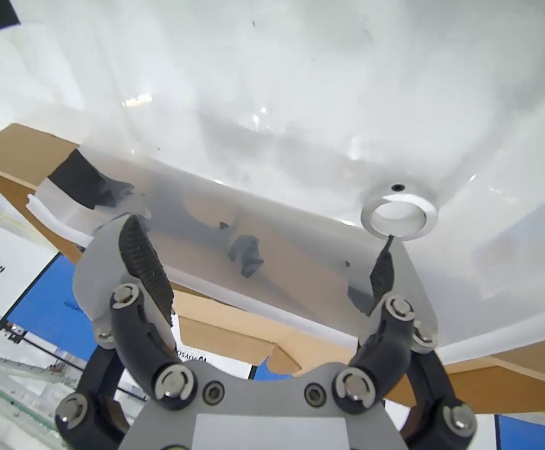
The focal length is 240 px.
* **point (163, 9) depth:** 0.13 metres.
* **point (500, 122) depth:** 0.12 metres.
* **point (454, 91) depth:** 0.12 metres.
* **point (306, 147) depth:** 0.17 metres.
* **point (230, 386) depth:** 0.06 metres.
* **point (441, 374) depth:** 0.08 metres.
